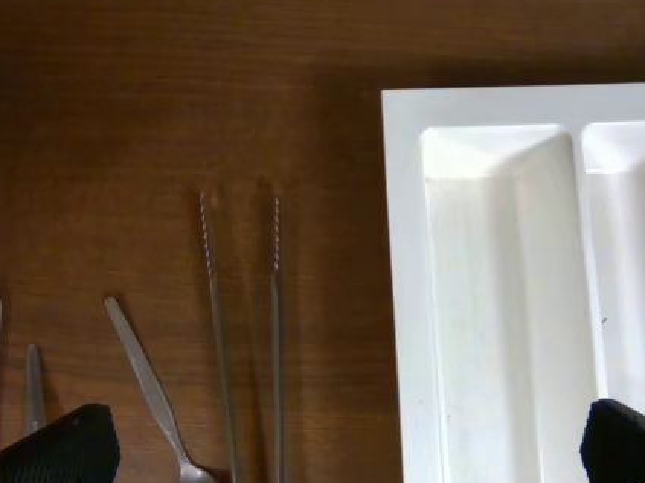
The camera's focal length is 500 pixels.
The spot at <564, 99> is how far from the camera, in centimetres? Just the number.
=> 23.2
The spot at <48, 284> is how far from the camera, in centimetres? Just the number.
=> 27.9
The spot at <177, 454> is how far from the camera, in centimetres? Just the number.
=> 26.2
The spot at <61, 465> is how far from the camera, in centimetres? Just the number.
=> 8.0
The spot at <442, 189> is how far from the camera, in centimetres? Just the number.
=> 27.7
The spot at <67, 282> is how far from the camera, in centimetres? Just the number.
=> 27.9
